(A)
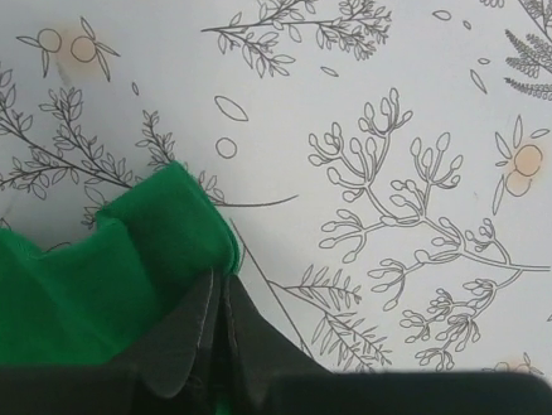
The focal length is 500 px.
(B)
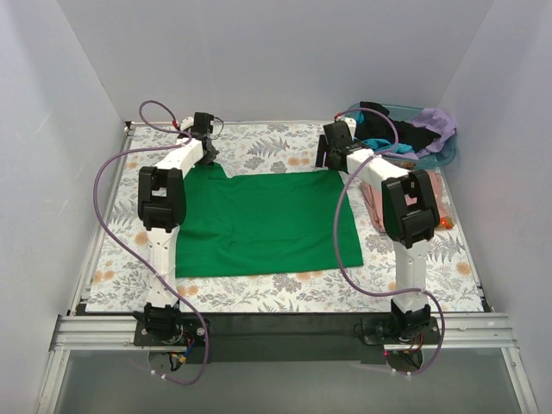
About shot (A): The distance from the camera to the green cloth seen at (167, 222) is 14.2 cm.
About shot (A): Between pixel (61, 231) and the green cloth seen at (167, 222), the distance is 3.1 cm.
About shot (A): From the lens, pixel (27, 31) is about 12.5 cm away.
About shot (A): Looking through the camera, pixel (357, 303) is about 16.8 cm away.
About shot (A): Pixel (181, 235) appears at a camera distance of 14.3 cm.
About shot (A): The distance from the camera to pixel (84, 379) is 3.2 cm.
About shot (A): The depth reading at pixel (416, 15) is 15.3 cm.
